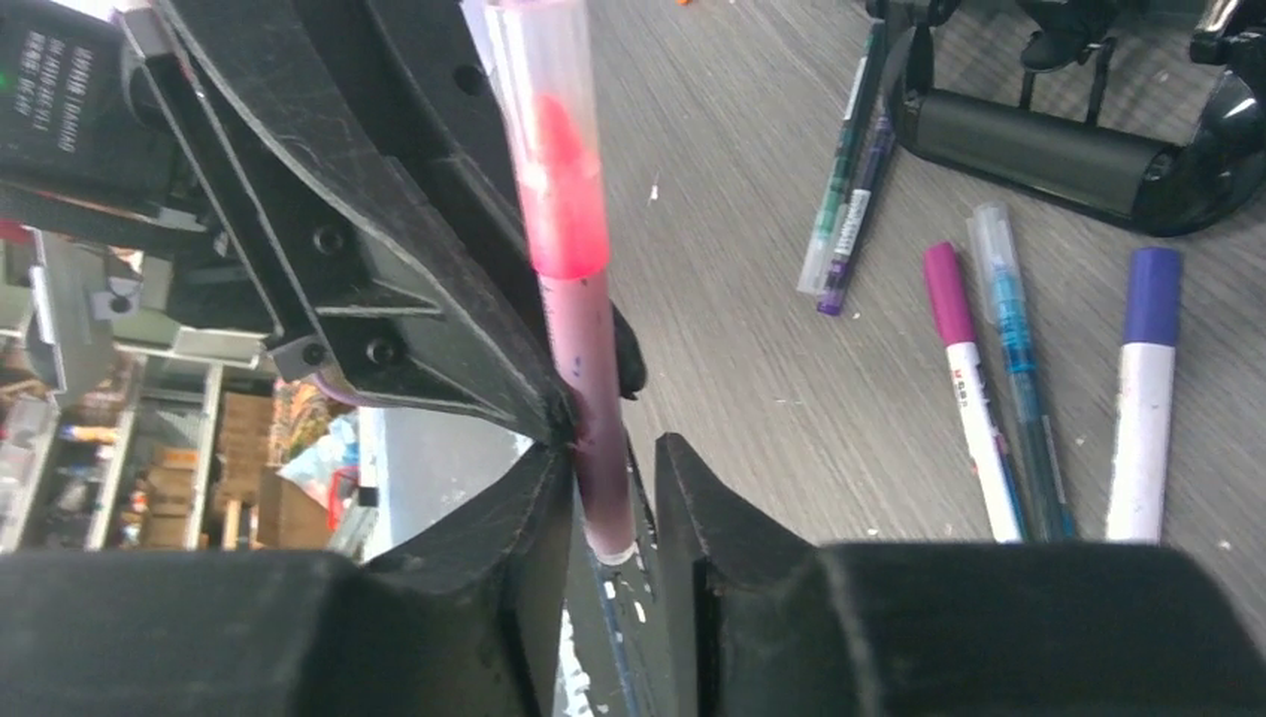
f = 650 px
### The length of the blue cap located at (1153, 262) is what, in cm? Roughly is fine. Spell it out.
Three centimetres.

